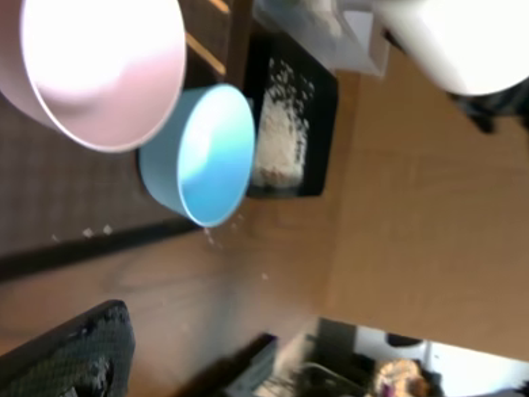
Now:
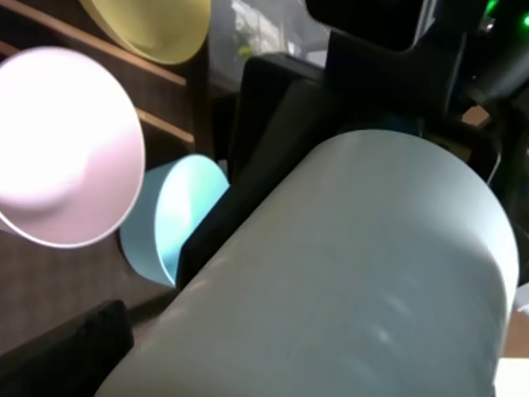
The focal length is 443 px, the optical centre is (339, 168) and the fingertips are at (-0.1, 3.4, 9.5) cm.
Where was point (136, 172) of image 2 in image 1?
[172, 89]
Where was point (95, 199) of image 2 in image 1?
[127, 108]
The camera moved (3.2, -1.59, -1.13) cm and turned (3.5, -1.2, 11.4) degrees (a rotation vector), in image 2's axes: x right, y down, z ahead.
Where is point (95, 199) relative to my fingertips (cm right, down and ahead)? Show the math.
In image 1: (127, 108)
Lens distortion: small
Corrected for the turn = (127, 108) rotated by (-3.5, 1.2, -11.4) degrees = (134, 177)
Shift in x = 134 - 95 = 39 px
Pixels from centre = 134 - 339 = -205 px
Depth = (focal length × move right - pixels from centre × move ahead) / shift = (443 × 3.2 - (-205) × (-1.13)) / 39 = (1417.6 - 231.65) / 39 = 1185.95 / 39 = 30.4 cm
Right of the camera ≈ -16.9 cm
Down from the camera ≈ 2.2 cm
From the fingertips = (right, down, depth) - fingertips = (-16.9, 2.2, 30.4) - (-0.1, 3.4, 9.5) = (-16.8, -1.2, 20.9) cm
Would closing now pinch that exact spot? no
